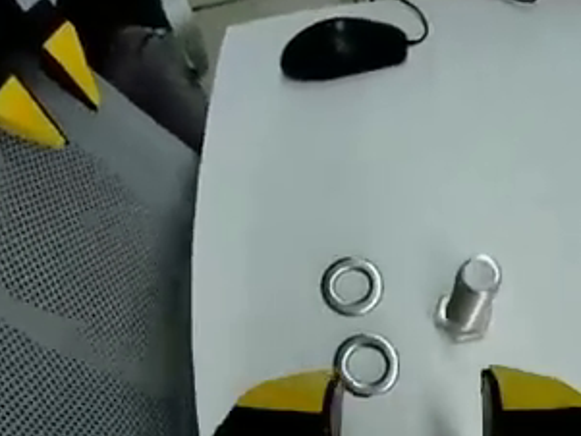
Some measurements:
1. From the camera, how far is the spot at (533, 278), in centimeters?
approx. 20.6 cm
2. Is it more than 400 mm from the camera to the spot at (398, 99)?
no
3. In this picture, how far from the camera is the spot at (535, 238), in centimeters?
approx. 21.8 cm
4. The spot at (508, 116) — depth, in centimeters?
approx. 27.1 cm
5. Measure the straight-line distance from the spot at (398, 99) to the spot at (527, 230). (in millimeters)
approx. 147 mm
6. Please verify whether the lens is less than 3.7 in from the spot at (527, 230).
no
